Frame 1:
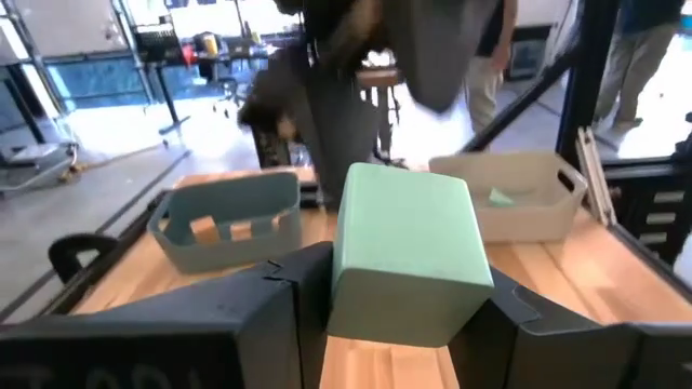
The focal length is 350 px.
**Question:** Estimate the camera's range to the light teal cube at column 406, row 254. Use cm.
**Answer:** Around 7.2 cm.

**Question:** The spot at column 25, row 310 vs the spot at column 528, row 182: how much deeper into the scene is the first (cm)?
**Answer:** About 114.0 cm further away.

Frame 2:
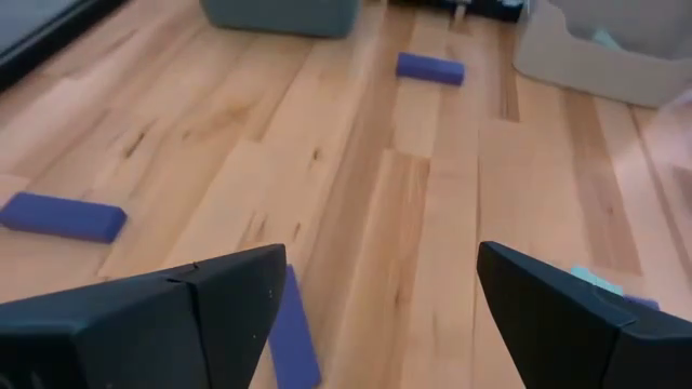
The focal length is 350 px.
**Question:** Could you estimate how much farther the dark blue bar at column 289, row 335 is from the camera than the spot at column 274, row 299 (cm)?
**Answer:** Looks like 11.4 cm.

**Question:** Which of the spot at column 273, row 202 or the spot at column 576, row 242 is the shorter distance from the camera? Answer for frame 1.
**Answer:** The spot at column 576, row 242 is closest.

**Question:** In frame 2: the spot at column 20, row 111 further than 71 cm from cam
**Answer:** No.

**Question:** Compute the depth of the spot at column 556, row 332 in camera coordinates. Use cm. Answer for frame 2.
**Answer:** Roughly 7.2 cm.

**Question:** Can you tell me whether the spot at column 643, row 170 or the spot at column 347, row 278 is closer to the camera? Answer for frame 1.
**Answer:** The spot at column 347, row 278 is nearer.

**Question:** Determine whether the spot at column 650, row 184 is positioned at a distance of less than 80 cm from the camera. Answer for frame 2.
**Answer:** Yes.

